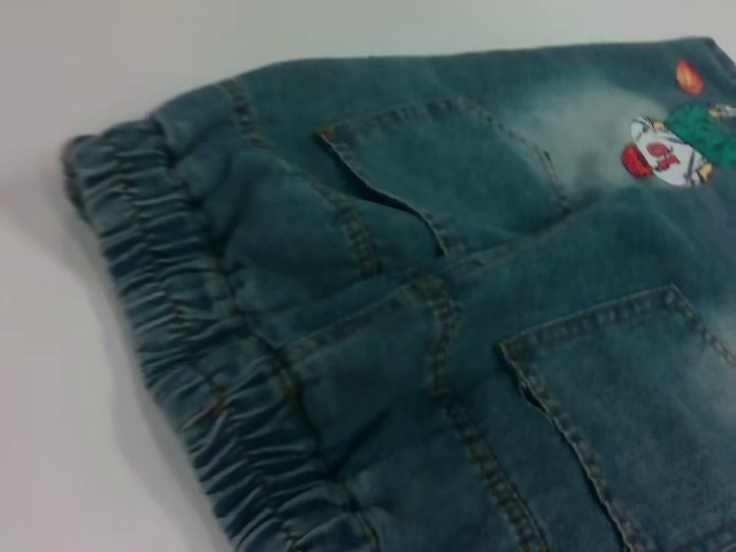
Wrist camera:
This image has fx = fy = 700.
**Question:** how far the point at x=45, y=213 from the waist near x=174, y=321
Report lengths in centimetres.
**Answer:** 7.6 cm

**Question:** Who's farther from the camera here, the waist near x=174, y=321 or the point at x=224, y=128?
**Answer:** the point at x=224, y=128

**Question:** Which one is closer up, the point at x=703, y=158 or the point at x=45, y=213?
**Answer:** the point at x=45, y=213

